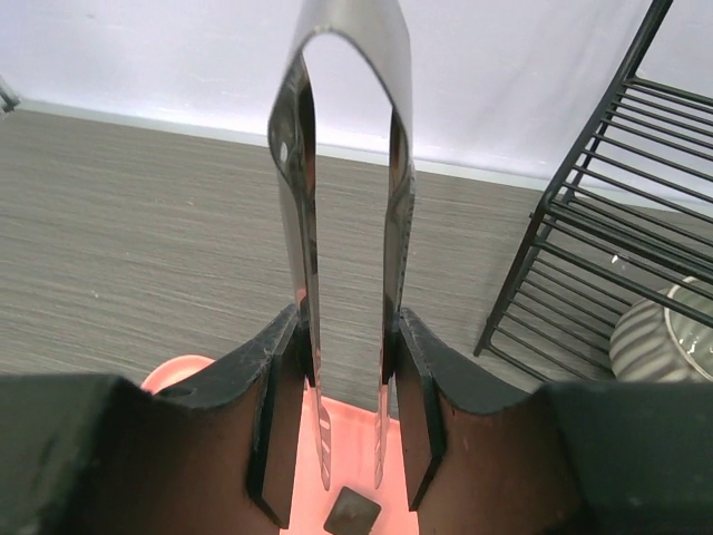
left or right of the jaws: the striped bowl near x=657, y=344
Right
Looking at this photo, what's the depth of the striped bowl near x=657, y=344?
25.5 cm
Fingertips to the pink tray near x=352, y=424: how far?
18.8 cm
